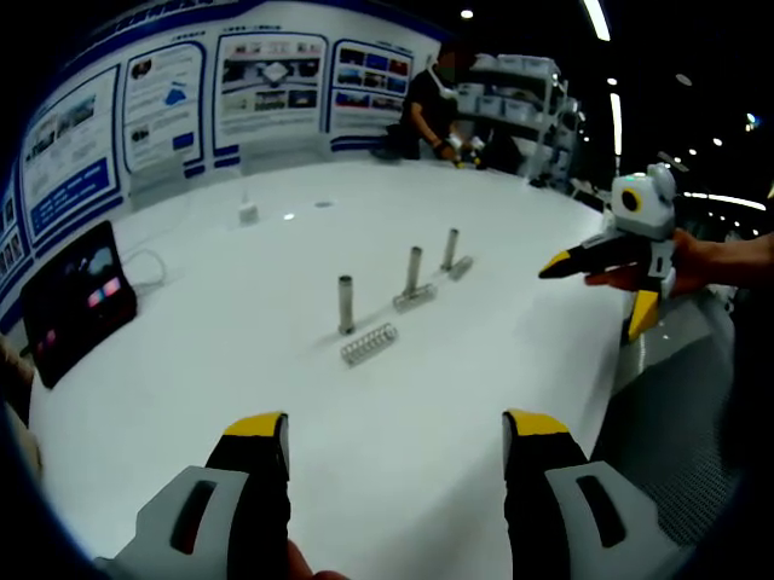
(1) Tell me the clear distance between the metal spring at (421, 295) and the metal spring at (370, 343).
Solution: Approximately 3 centimetres
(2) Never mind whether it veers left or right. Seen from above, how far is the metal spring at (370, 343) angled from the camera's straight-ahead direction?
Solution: Approximately 44 deg
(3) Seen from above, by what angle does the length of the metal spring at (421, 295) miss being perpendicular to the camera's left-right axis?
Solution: Approximately 48 deg
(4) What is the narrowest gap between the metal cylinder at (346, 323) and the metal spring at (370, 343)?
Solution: Approximately 1 centimetre
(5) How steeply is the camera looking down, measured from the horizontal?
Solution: Approximately 36 deg
